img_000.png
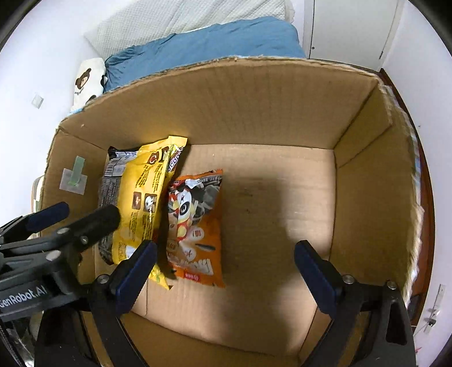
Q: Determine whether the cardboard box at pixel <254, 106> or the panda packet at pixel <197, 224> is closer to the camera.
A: The cardboard box.
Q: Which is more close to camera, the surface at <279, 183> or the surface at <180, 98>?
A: The surface at <180, 98>.
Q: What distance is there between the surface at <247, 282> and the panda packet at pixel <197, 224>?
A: 7.0 cm.
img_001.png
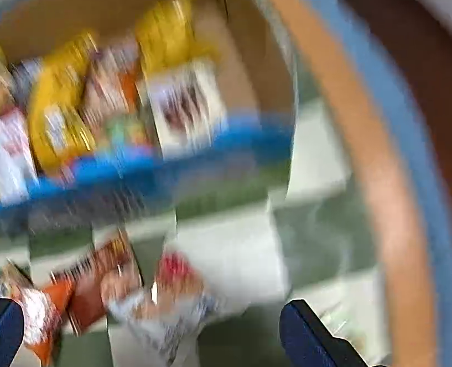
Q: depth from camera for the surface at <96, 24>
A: 34.7 cm.
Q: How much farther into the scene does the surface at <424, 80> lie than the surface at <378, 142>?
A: 98.4 cm.
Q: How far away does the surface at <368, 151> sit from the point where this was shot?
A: 27.7 cm.
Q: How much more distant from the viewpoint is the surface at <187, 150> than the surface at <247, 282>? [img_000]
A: 4.2 cm.
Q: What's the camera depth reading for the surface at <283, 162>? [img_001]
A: 23.5 cm.
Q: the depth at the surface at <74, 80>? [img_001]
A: 31.5 cm.
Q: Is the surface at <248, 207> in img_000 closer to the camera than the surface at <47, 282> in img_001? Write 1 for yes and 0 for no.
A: 1
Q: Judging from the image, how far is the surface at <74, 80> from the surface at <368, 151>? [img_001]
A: 29.0 cm.
